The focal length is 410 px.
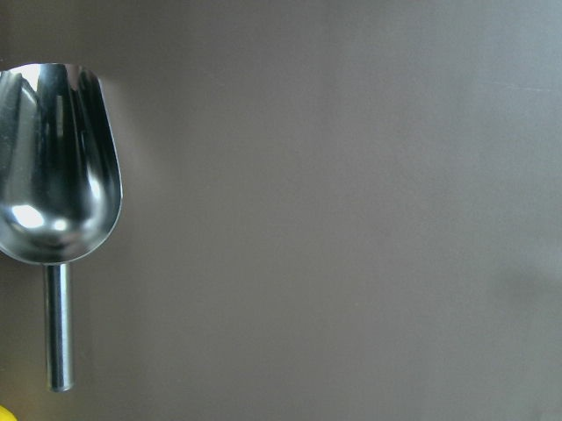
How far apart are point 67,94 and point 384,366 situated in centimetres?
36.2

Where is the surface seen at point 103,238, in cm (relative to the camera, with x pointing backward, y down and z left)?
(-29.2, 2.1, 12.9)

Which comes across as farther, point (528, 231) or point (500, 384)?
point (500, 384)

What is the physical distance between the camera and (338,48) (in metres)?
0.331

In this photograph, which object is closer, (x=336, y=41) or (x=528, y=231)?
(x=336, y=41)

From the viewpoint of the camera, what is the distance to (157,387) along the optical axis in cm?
36.4

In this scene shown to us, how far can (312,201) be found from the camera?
0.352m

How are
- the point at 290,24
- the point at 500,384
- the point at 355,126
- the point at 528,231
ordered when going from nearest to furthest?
1. the point at 290,24
2. the point at 355,126
3. the point at 528,231
4. the point at 500,384

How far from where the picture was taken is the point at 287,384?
382 millimetres

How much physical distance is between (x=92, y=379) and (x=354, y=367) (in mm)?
237

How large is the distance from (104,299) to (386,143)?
0.275m

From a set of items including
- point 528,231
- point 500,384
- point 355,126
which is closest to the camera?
point 355,126

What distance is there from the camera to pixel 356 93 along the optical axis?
0.340m

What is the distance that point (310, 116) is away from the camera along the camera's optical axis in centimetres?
33.8

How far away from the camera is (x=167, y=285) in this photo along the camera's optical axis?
0.348 metres

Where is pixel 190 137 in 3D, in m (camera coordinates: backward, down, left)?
(-0.328, -0.058, 0.074)

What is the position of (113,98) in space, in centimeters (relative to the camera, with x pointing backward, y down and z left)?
(-31.5, -8.6, 13.0)

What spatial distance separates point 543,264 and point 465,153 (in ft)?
0.470

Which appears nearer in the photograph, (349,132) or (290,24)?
(290,24)

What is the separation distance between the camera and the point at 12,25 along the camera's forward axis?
0.295 metres

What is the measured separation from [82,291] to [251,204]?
158 mm

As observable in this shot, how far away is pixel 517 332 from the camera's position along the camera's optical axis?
1.337 feet

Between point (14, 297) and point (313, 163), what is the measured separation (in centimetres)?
27.1
